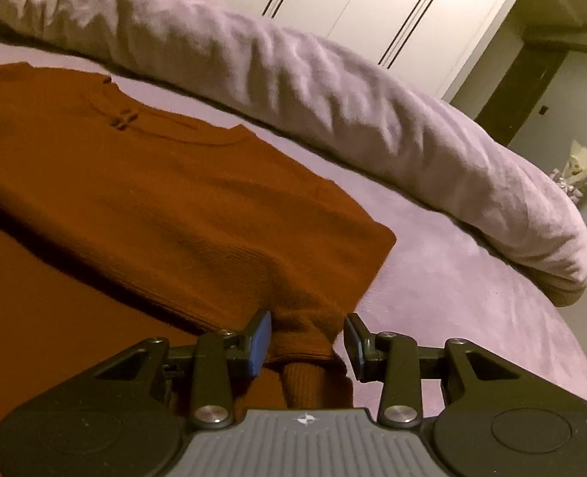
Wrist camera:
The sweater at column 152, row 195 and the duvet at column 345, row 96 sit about 28.9 centimetres from each other.
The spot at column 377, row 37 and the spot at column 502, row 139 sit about 197.0 centimetres from each other.
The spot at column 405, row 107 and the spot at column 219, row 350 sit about 38.5 centimetres from each other.
